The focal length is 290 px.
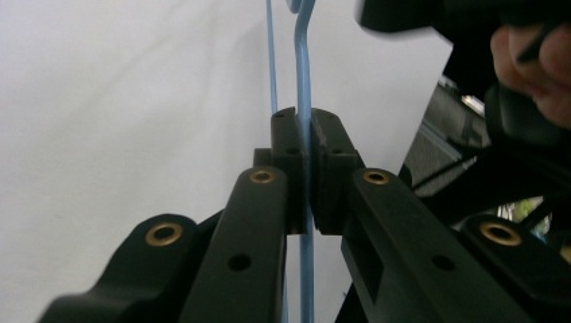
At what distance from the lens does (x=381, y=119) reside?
0.32 m

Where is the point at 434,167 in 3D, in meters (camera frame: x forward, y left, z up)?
(1.384, -0.706, -0.027)

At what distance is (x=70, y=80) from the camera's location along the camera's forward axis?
0.710 ft

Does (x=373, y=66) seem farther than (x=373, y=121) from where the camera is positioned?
Yes

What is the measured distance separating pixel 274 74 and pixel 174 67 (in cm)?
9.4

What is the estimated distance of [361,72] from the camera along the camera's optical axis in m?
0.34

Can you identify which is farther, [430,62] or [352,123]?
[430,62]

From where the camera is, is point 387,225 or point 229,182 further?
point 229,182

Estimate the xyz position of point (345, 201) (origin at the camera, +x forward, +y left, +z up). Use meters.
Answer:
(0.087, -0.018, -0.012)

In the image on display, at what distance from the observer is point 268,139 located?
0.26 m

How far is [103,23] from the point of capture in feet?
0.81

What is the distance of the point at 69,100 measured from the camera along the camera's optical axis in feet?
0.69

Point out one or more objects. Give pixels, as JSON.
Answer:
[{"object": "blue wire", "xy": [303, 61]}]

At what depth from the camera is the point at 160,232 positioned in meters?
0.06

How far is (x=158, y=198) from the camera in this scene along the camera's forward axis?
8.07 inches

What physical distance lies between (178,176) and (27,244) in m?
0.09

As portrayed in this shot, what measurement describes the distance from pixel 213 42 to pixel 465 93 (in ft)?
5.80
